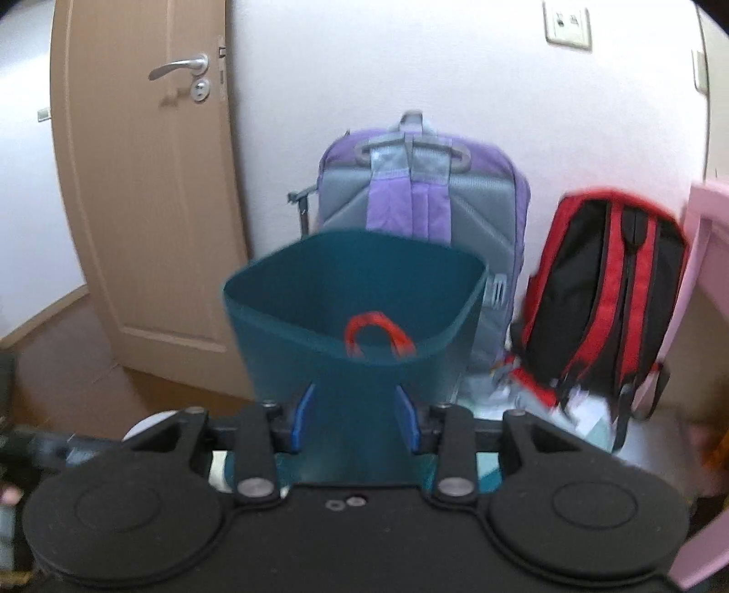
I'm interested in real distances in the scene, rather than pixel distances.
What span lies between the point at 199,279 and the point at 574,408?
887mm

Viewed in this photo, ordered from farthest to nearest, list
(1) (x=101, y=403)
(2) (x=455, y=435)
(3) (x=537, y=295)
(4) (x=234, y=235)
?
(1) (x=101, y=403) → (4) (x=234, y=235) → (3) (x=537, y=295) → (2) (x=455, y=435)

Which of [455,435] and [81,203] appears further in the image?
[81,203]

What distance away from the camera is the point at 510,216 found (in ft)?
1.234

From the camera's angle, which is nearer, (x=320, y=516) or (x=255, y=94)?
(x=320, y=516)

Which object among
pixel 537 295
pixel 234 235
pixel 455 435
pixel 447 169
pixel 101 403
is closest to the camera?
pixel 455 435

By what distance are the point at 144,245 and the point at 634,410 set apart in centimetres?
119.3

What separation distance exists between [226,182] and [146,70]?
1.273 feet

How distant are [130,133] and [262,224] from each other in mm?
452

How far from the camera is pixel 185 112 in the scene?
1.898 ft

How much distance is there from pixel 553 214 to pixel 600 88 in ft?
0.796

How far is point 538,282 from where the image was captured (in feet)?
1.600

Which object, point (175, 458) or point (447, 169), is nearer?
point (175, 458)

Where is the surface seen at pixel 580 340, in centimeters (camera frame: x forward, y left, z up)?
(44.5, -33.7, -4.5)

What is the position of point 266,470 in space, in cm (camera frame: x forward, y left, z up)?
(6.1, 1.9, -3.2)

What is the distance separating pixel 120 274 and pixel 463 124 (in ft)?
3.435

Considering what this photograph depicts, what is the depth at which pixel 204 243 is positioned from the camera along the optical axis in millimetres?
744

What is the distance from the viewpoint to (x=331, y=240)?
0.414 metres

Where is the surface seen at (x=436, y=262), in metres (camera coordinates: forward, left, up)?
(0.376, -0.084, 0.055)

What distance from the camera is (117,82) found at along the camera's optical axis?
54.7 centimetres

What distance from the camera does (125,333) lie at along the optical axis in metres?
1.041

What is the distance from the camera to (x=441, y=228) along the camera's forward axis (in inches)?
15.59

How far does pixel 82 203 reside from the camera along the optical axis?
76.6 cm
